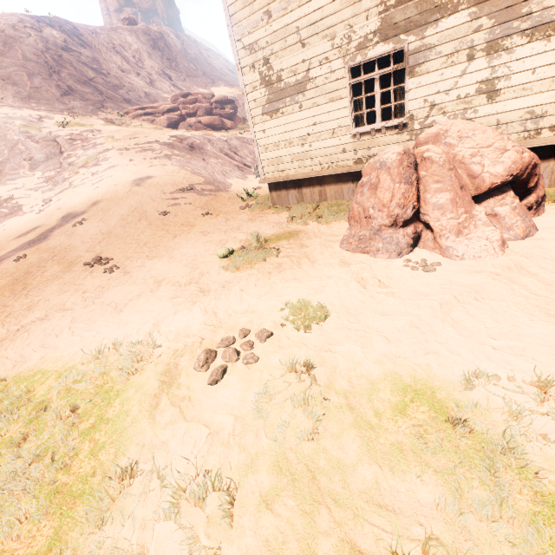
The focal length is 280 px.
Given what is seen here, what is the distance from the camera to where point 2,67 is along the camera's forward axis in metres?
30.1

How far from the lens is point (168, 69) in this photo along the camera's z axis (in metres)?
55.7

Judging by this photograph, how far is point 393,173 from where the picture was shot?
14.2ft

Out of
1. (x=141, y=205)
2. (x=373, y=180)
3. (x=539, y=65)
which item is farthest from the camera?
(x=141, y=205)

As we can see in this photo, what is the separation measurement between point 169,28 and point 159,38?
9.73 metres

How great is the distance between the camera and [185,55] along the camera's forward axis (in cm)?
6216

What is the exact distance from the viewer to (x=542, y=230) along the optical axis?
14.3 feet

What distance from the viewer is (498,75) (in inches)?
217

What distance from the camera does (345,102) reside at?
719 cm

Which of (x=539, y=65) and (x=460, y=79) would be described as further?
(x=460, y=79)

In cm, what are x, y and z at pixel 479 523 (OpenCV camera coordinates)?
(110, 133, 151)

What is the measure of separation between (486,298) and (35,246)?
13.8 m

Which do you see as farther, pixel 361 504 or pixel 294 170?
pixel 294 170

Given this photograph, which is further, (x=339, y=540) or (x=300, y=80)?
(x=300, y=80)

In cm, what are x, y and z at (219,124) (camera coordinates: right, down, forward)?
(-653, -1734, 3144)

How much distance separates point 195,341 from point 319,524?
2.45m

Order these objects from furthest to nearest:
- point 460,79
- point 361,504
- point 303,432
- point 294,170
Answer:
point 294,170
point 460,79
point 303,432
point 361,504

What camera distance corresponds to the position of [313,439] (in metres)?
2.10

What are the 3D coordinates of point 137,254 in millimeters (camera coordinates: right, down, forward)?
(-4081, -670, 8086)

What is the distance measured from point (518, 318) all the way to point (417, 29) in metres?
6.41

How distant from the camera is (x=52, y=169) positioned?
19.3m

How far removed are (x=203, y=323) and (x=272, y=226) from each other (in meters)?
4.48

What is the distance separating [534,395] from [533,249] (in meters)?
2.81
